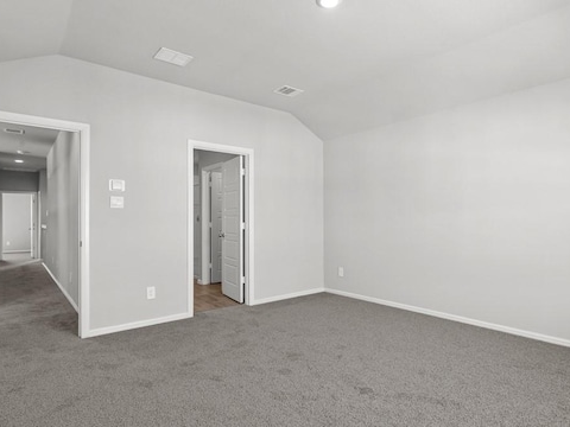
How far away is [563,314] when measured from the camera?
10.3ft

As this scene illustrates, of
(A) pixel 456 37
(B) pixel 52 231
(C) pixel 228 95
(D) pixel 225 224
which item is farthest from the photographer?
(B) pixel 52 231

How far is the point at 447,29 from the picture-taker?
2.89 m

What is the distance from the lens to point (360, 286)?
514cm

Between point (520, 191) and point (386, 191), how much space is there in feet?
5.40

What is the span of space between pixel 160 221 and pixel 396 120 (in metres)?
3.13

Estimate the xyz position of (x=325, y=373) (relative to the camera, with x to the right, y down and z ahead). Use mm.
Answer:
(312, 1197, 2719)

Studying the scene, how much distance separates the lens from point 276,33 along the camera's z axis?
3.07m

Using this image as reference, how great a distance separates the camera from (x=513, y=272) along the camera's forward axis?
3509 millimetres

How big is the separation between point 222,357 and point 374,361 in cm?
125

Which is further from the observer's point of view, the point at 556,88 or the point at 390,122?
the point at 390,122

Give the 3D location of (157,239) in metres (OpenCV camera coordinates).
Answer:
(-1.41, 0.28, 4.17)

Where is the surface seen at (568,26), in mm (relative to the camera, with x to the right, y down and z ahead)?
(2190, -1445, 2673)

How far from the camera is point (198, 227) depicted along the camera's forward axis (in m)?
6.93

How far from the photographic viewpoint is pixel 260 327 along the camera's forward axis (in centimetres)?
388

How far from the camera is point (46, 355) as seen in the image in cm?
324

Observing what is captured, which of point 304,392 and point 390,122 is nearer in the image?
point 304,392

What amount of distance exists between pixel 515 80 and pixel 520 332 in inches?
96.4

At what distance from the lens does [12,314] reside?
463 centimetres

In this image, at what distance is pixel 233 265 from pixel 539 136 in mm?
3984

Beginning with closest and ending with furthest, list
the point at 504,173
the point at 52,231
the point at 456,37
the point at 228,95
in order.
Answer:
the point at 456,37 < the point at 504,173 < the point at 228,95 < the point at 52,231

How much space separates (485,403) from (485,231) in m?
2.04

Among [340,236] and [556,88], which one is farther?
[340,236]
